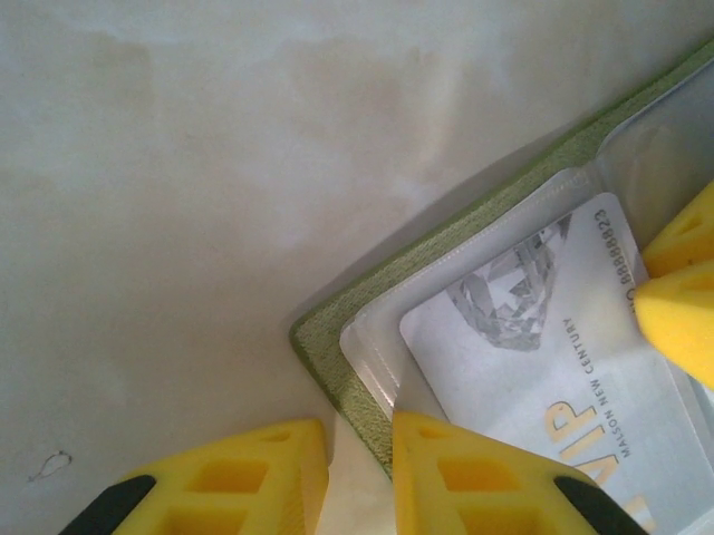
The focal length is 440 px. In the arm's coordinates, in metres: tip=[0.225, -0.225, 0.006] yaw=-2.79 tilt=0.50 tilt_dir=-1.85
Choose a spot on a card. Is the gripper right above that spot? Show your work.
Card: at (524, 368)
Where the gripper would land: (353, 431)
Error right in the image ≈ 0.036 m
Error up in the image ≈ 0.013 m
Image right, in the arm's axes = (cos(yaw), sin(yaw)) = (cos(-2.79), sin(-2.79)) = (-0.939, -0.344)
Image up, in the arm's axes = (-sin(yaw), cos(yaw)) = (0.344, -0.939)
Move = error right × image right + error up × image up = 0.036 × (-0.939, -0.344) + 0.013 × (0.344, -0.939) = (-0.029, -0.025) m
Goal = tip + move = (0.225, -0.225) + (-0.029, -0.025) = (0.196, -0.250) m
Distance to move = √((-0.029)² + (-0.025)²) = 0.038 m
Lined up (within 0.02 m)? 0.038 ≥ 0.02, so no
